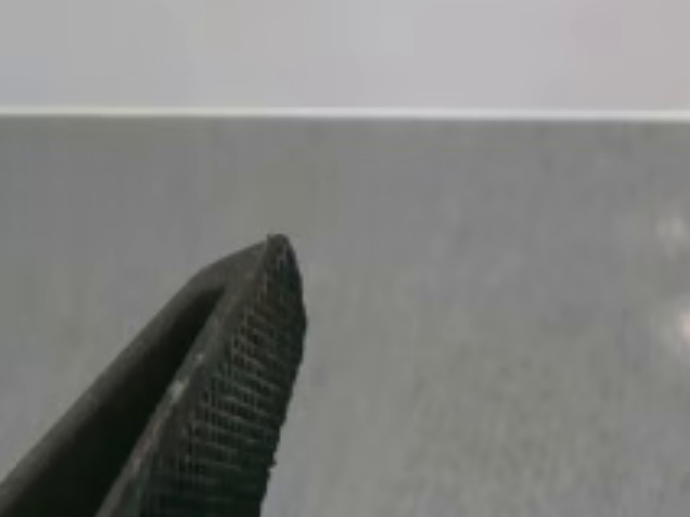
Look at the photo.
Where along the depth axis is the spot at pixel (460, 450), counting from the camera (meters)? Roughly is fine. The camera is 0.51 meters from the spot at pixel (460, 450).
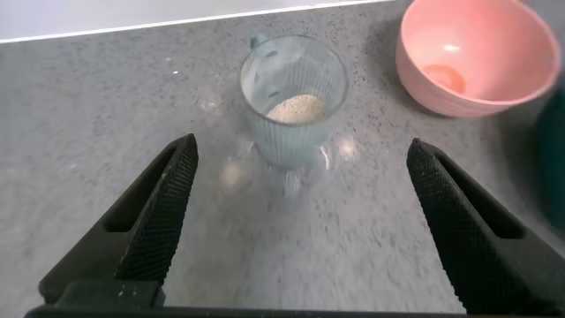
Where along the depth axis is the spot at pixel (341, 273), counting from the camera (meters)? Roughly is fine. The camera is 0.26 meters from the spot at pixel (341, 273).
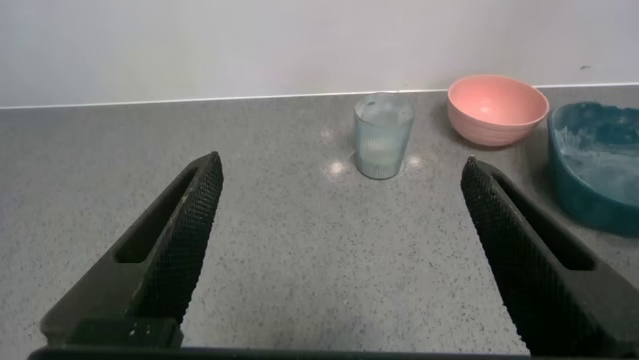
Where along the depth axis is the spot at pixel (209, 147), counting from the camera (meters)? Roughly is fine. The camera is 0.58 meters from the spot at pixel (209, 147).
